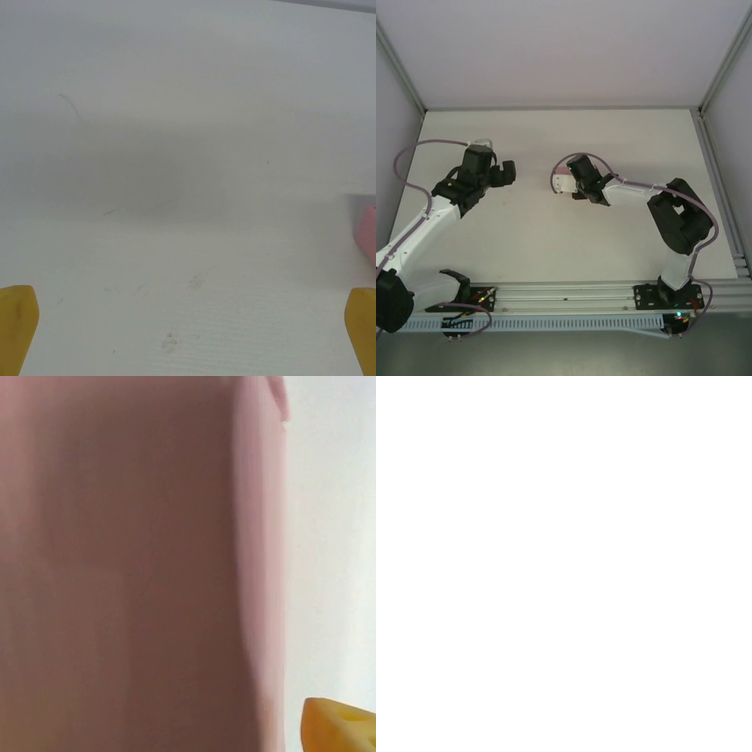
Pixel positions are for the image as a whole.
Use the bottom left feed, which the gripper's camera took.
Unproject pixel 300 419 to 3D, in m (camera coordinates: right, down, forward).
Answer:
(0.055, -0.070, 0.178)

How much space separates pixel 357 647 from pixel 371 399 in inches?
6.69

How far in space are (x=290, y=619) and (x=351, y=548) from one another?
0.236 feet

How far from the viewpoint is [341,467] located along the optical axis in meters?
0.211

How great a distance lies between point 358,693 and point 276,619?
15.0cm

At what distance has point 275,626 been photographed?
19.1cm

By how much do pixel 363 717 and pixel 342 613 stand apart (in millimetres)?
178

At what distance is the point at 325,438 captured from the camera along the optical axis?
195 mm

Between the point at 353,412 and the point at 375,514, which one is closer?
the point at 353,412

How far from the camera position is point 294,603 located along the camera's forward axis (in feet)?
0.665

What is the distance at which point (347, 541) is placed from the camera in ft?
0.757

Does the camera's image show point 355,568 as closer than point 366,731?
No

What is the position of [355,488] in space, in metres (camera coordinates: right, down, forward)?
(0.104, -0.047, 0.226)

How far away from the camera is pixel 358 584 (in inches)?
9.90

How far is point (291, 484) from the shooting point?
7.17 inches

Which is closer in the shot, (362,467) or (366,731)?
(366,731)

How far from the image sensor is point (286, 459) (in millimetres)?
176
